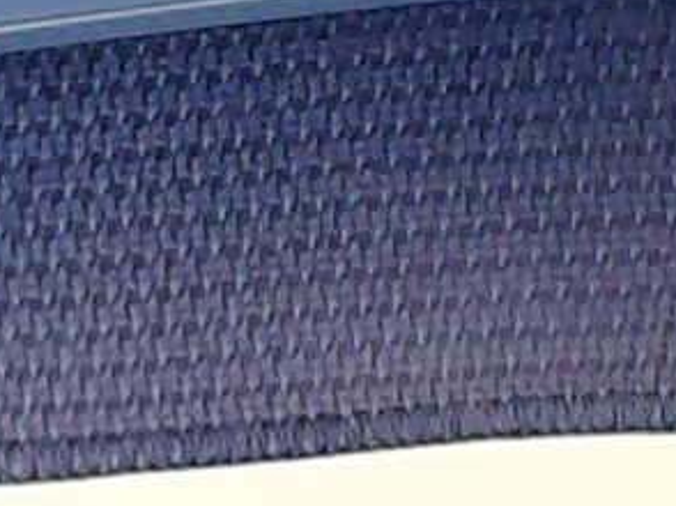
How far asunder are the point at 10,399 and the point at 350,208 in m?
0.067

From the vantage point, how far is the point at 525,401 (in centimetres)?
25.8

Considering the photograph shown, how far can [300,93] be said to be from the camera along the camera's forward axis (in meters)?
0.258

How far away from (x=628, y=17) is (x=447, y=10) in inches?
1.20

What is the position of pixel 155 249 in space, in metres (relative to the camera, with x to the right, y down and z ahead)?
(-0.031, -0.001, 0.257)

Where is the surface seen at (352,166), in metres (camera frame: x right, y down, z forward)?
(0.003, -0.015, 0.258)

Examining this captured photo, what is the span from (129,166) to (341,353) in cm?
4.8

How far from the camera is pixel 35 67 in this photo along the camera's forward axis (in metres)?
0.257

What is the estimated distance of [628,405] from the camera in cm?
25.8

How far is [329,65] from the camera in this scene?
0.258 meters

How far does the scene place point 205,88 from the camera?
25.8 centimetres

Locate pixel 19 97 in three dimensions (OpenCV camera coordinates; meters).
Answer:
(-0.054, -0.027, 0.256)

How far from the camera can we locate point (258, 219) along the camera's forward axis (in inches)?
10.12

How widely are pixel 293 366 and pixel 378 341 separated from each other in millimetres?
15

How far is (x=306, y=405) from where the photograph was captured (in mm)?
258

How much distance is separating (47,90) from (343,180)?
53mm

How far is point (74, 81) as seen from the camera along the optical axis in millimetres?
257

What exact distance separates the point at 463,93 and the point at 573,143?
0.020 m
